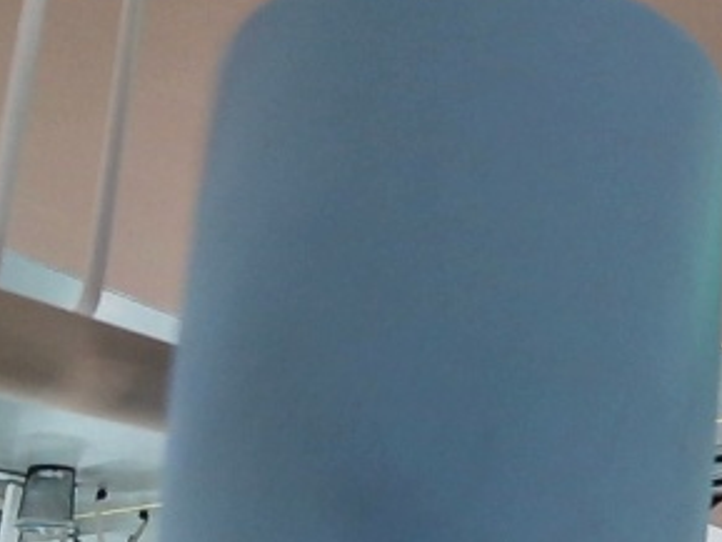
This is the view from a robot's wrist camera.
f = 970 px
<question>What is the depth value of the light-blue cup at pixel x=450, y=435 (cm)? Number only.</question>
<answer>9.0</answer>
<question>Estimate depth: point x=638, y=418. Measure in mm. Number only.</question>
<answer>94</answer>
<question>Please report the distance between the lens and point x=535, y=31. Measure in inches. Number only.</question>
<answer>3.7</answer>
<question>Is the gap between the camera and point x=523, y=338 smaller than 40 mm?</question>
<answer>No.</answer>
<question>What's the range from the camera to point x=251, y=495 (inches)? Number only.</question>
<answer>3.8</answer>
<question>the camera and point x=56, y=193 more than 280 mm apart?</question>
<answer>Yes.</answer>
